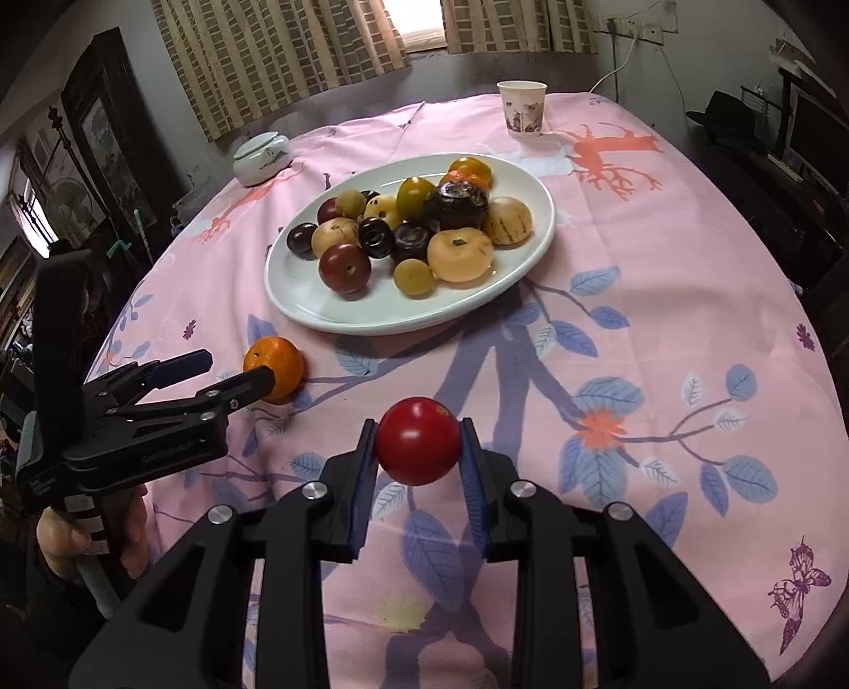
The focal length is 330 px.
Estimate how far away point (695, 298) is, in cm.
16.8
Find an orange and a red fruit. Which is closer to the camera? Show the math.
Orange: pixel (274, 369), depth ≈ 19.4 cm
Red fruit: pixel (418, 441), depth ≈ 10.3 cm
Depths: 10.3 < 19.4
Closer: red fruit
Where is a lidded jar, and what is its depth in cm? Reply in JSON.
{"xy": [263, 158], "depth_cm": 51.7}
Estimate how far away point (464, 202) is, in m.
0.212
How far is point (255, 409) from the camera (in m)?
0.213
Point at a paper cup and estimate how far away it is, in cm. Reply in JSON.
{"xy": [523, 107], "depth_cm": 34.8}
